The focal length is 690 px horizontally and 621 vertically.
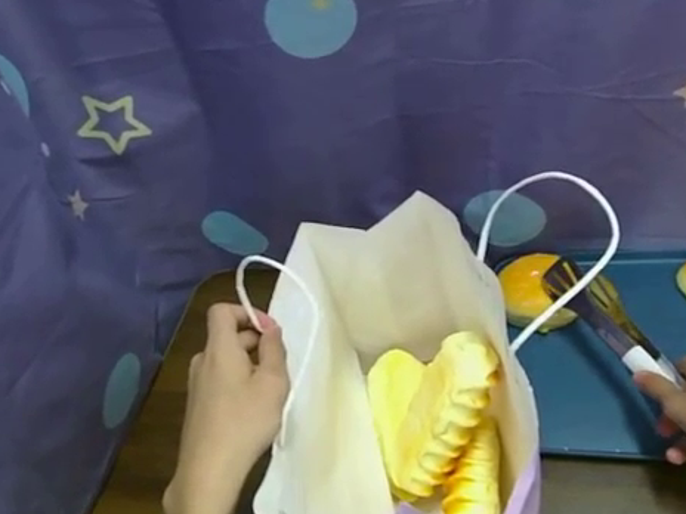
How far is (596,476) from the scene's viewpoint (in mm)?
595

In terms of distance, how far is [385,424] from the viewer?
1.953ft

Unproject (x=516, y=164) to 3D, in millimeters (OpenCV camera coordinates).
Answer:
(169, -100, 697)

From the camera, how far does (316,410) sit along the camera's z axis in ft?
1.712

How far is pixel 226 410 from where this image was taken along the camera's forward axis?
1.322ft

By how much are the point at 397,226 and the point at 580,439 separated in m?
0.275

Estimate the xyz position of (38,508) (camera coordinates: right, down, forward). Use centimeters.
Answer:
(-25.5, 23.4, 55.5)

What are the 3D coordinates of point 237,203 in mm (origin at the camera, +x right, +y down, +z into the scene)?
(-121, -67, 792)

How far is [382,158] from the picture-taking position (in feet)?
2.359

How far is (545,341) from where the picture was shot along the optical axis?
0.699m

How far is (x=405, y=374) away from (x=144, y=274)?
36.6 cm

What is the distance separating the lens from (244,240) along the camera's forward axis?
841 millimetres

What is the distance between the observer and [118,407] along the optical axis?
675 mm

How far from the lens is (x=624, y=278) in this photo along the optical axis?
2.462ft
